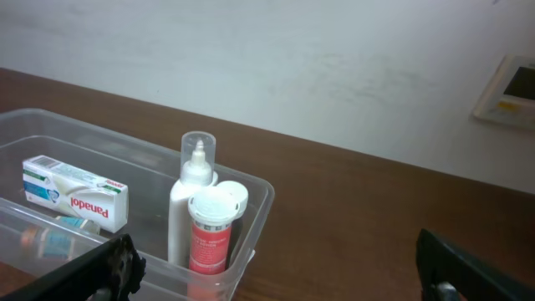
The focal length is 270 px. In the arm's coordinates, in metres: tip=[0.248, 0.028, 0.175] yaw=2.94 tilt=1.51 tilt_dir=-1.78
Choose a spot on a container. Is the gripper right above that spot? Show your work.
Container: at (129, 160)
Where the gripper would land: below the image
Error right in the image ≈ -0.138 m
Error up in the image ≈ 0.193 m
Image right, in the arm's axes = (cos(yaw), sin(yaw)) = (cos(2.94), sin(2.94)) = (-0.980, 0.200)
Image up, in the arm's axes = (-sin(yaw), cos(yaw)) = (-0.200, -0.980)
Move = error right · image right + error up · image up = -0.138 · (-0.980, 0.200) + 0.193 · (-0.200, -0.980) = (0.097, -0.217) m
Target = tip + move = (0.248, 0.028) + (0.097, -0.217) = (0.345, -0.189) m
Length of the move = √(0.097² + (-0.217)²) = 0.238 m
Lined up (within 0.02 m)? 0.238 ≥ 0.02, so no
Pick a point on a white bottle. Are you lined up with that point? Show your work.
White bottle: at (197, 155)
Where the gripper would land: below the image
Error right in the image ≈ -0.053 m
Error up in the image ≈ 0.140 m
Image right, in the arm's axes = (cos(yaw), sin(yaw)) = (cos(2.94), sin(2.94)) = (-0.980, 0.200)
Image up, in the arm's axes = (-sin(yaw), cos(yaw)) = (-0.200, -0.980)
Move = error right · image right + error up · image up = -0.053 · (-0.980, 0.200) + 0.140 · (-0.200, -0.980) = (0.024, -0.148) m
Target = tip + move = (0.248, 0.028) + (0.024, -0.148) = (0.272, -0.120) m
Length of the move = √(0.024² + (-0.148)²) = 0.150 m
Lined up (within 0.02 m)? 0.150 ≥ 0.02, so no
